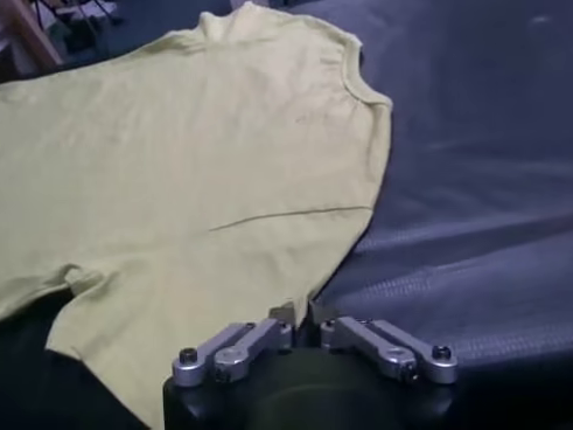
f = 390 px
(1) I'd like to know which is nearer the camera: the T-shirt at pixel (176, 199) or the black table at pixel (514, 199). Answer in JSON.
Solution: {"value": "black table"}
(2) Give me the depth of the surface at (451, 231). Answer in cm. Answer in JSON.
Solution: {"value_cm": 26.1}
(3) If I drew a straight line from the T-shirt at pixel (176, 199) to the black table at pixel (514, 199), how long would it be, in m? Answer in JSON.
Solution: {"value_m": 0.266}
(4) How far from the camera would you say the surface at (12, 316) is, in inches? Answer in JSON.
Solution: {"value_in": 11.6}
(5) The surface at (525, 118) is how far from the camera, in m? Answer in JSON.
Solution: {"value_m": 0.320}
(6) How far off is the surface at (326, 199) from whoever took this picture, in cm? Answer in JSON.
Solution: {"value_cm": 30.2}
